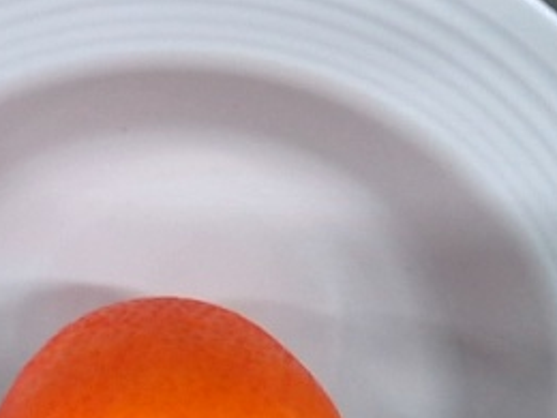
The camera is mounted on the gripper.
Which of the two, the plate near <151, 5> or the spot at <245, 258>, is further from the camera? spot at <245, 258>
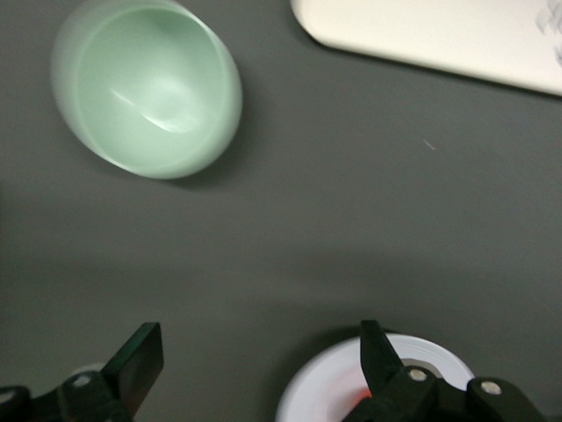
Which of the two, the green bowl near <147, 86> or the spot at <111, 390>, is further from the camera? green bowl near <147, 86>
